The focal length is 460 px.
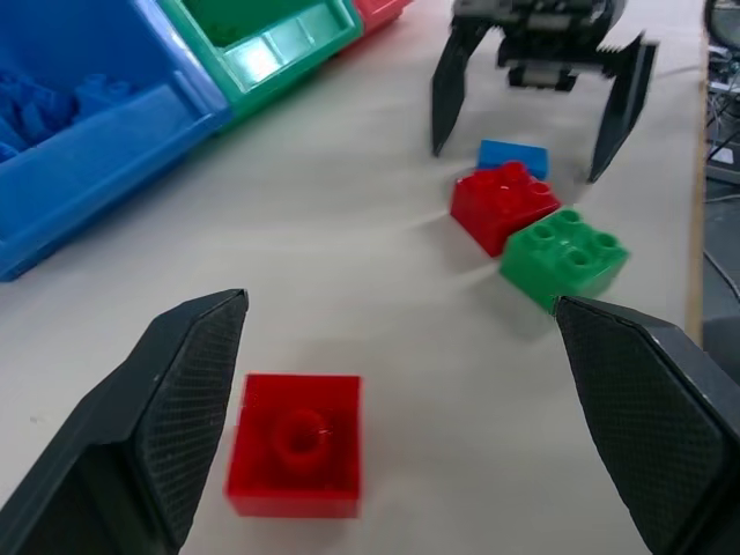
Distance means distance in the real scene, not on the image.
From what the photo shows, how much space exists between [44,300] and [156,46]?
11.2 centimetres

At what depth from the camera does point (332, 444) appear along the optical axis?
0.373 ft

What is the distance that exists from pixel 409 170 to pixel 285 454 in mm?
159

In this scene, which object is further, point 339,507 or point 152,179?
point 152,179

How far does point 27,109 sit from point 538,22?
253 millimetres

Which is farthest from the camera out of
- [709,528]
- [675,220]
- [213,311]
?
[675,220]

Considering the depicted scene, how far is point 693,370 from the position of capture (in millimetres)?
66

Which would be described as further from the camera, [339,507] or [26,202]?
[26,202]

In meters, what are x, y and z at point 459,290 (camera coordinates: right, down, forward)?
(0.034, 0.004, 0.176)

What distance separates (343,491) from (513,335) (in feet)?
0.276

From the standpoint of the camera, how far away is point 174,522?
0.065m

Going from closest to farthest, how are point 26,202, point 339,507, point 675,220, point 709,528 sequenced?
point 709,528, point 339,507, point 26,202, point 675,220

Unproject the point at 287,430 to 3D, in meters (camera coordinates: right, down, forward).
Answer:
(-0.020, 0.037, 0.113)

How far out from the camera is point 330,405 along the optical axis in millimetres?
119

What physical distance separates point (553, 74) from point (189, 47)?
0.613 ft

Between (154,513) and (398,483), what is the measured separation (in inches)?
2.87

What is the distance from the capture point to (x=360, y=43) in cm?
33.2

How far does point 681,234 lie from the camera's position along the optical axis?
194mm

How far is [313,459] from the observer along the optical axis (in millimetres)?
108

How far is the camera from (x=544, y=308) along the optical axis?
0.557ft

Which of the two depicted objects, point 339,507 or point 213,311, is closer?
point 213,311

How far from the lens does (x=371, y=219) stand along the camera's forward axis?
20.5 cm

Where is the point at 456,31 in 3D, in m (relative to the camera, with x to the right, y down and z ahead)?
(0.045, -0.129, 0.236)
